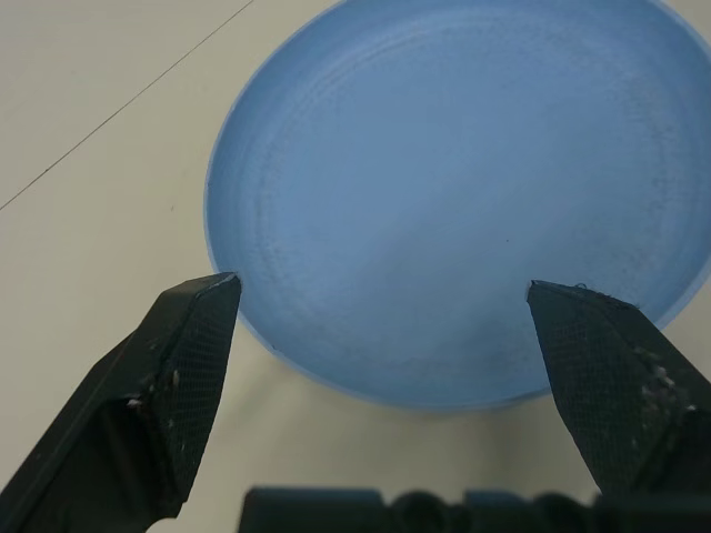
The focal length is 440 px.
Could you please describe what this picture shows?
A round blue plate lies on a pale surface, with two dark gripper fingers in the foreground.
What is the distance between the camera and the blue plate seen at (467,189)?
0.174 m
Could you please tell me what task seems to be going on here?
Possibly reaching for a plate
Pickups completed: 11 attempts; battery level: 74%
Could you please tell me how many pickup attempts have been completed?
11 pickup attempts have been completed.
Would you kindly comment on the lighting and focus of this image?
Dim lighting, slightly soft focus
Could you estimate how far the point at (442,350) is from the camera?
0.151 m
